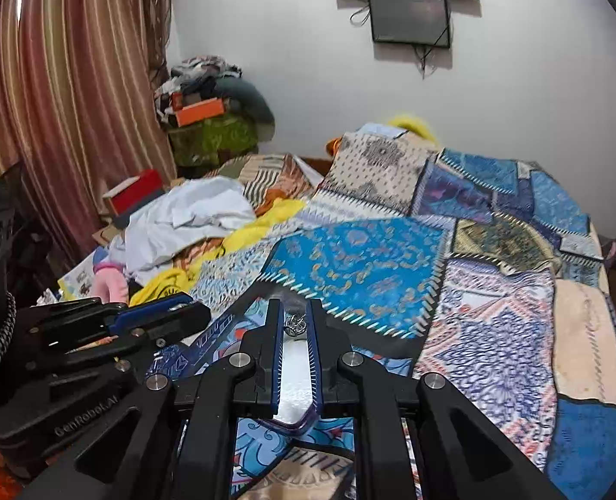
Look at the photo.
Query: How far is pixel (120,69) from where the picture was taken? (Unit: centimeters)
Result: 109.6 centimeters
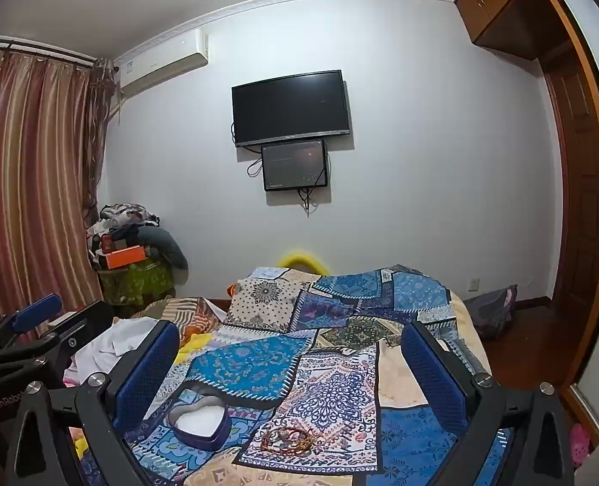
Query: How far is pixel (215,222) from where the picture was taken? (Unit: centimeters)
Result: 179.2 centimeters
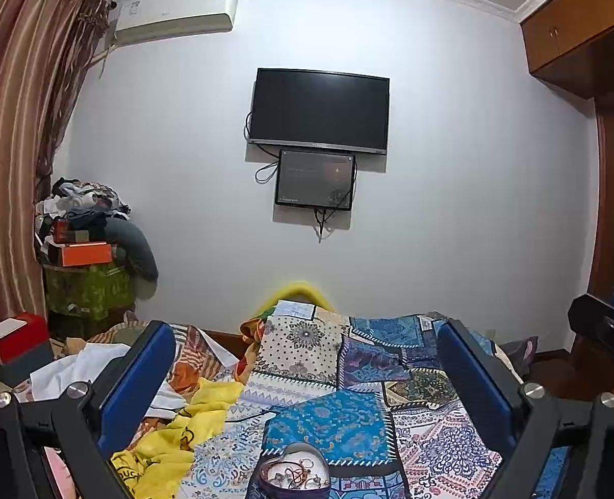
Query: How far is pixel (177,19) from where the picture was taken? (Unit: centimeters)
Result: 140.8 centimeters
